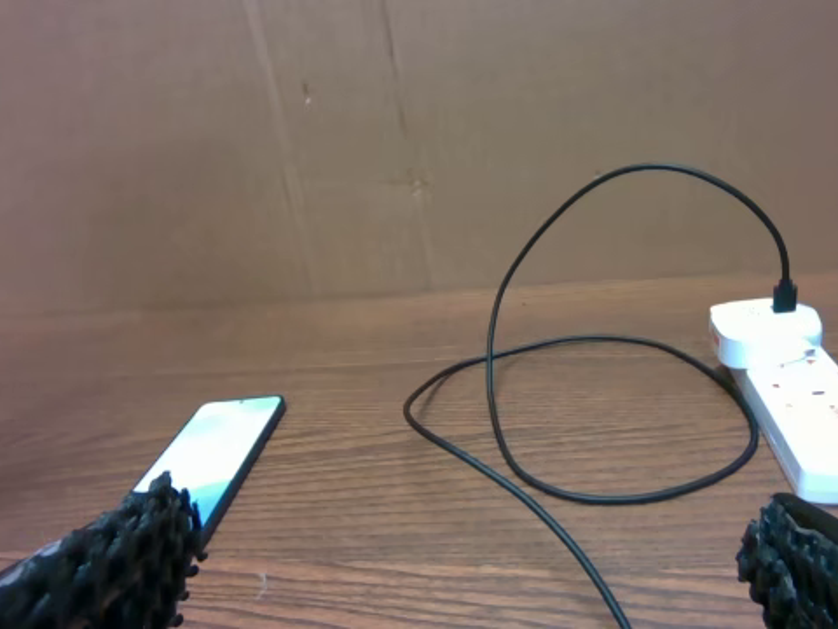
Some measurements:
how far is the phone located at (x=208, y=456) away from the gripper tips
(in cm) Answer in JSON.
Answer:
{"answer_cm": 38.0}
